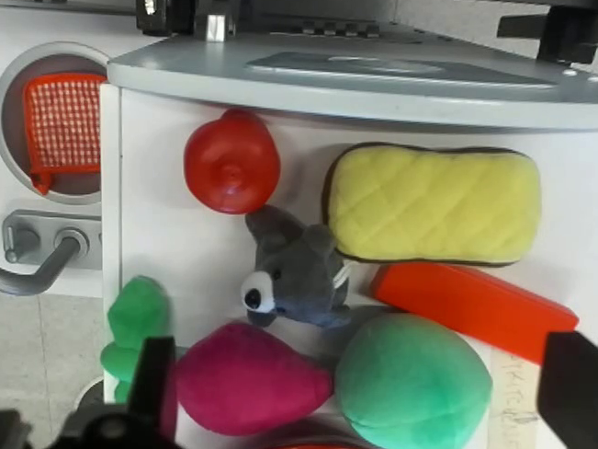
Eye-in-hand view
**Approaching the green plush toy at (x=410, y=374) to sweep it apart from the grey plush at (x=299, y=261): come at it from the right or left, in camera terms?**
Left

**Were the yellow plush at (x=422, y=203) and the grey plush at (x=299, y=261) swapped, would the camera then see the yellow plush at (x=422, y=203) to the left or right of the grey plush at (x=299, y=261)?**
Left

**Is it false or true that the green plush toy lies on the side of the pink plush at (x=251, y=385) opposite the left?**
True

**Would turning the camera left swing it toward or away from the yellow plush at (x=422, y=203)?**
Away from

